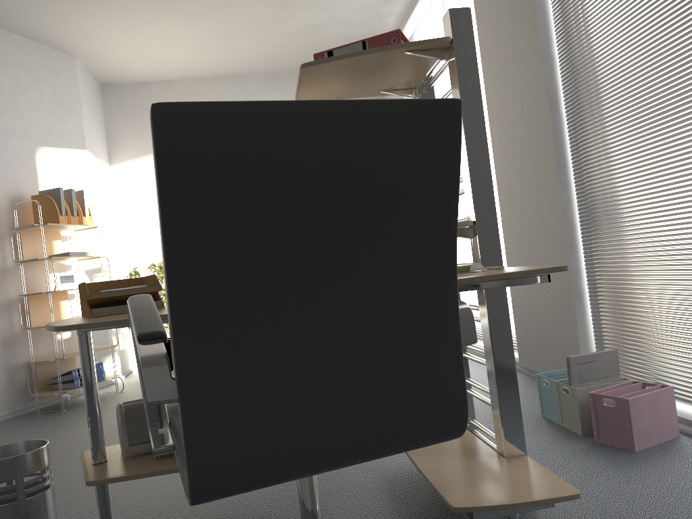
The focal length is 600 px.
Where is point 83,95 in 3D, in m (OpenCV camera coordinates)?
(-2.44, -1.52, 5.56)

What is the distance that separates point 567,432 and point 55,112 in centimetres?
476

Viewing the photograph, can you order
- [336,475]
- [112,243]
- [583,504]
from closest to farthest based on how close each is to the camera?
[583,504] < [336,475] < [112,243]

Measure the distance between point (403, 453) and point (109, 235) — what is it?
4.39 m

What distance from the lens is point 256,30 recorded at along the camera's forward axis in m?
5.35

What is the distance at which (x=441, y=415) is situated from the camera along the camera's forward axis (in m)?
1.04

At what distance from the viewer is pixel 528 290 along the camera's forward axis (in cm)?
358

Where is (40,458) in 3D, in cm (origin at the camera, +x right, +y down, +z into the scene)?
(-91, 59, 178)

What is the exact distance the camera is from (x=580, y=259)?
10.1 ft

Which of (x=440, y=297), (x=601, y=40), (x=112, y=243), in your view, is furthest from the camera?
(x=112, y=243)

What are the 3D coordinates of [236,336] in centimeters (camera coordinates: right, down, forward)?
(-16, 12, 90)

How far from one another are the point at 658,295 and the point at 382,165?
2.01 metres

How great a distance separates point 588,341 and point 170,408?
7.94ft

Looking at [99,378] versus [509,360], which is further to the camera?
[99,378]

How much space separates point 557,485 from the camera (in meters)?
1.62

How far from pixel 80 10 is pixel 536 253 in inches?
150

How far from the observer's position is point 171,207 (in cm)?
83

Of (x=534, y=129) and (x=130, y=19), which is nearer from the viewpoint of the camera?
(x=534, y=129)

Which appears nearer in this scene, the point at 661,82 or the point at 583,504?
the point at 583,504

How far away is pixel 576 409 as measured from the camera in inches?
95.8

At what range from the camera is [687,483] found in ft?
6.07

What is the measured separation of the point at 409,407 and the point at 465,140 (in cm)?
111

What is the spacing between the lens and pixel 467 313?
109cm
